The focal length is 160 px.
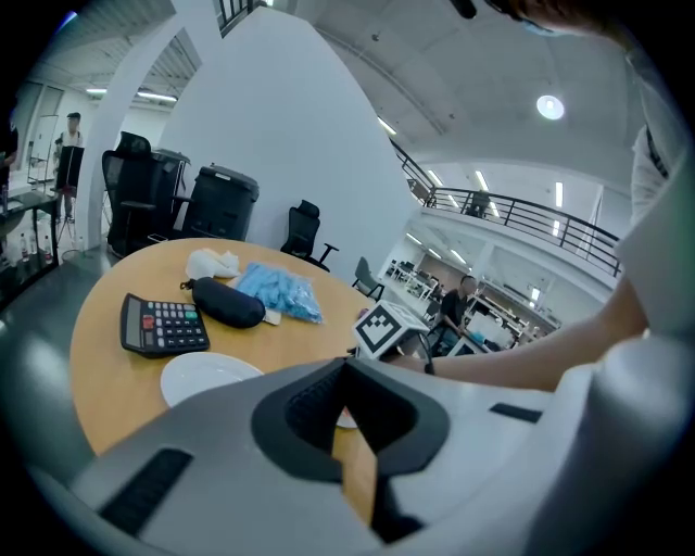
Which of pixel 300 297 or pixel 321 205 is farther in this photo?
pixel 321 205

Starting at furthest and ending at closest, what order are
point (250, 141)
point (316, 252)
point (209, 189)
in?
point (316, 252), point (250, 141), point (209, 189)

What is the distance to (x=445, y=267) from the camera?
5.34m

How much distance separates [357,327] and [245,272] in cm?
37.1

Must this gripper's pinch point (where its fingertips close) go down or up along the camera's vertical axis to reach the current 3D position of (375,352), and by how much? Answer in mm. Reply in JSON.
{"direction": "down", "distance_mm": 40}

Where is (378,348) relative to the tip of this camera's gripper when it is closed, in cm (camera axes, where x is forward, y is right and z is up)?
(8.6, 3.5, -3.5)

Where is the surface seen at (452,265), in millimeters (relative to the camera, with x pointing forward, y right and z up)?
(5106, 3742, 441)

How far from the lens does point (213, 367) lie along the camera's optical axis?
0.19 m

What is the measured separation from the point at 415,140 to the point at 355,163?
4.33 meters

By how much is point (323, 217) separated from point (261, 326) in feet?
6.86

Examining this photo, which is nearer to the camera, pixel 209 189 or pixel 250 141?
pixel 209 189

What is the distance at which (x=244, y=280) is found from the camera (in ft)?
1.27

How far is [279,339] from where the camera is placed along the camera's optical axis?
0.34 metres

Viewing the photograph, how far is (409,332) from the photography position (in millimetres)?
204

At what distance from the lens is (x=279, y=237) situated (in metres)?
2.06

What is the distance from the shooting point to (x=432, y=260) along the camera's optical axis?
5.77 metres

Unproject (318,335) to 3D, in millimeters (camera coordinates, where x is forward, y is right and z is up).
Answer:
(418, -69, -151)

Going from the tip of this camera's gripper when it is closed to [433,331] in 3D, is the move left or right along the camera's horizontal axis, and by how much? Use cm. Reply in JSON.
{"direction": "right", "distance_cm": 118.8}

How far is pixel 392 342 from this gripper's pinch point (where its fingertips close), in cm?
9.9

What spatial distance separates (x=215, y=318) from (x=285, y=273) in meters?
0.28

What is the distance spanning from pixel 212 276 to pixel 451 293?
238.1cm

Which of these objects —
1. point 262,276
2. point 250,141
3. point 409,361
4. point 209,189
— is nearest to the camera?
point 409,361

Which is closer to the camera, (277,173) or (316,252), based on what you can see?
(277,173)

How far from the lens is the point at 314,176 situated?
1.89 meters

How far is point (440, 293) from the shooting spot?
4.88 metres

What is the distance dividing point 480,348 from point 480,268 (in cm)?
265.2

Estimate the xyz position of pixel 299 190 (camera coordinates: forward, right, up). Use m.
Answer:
(1.895, -0.575, 1.111)
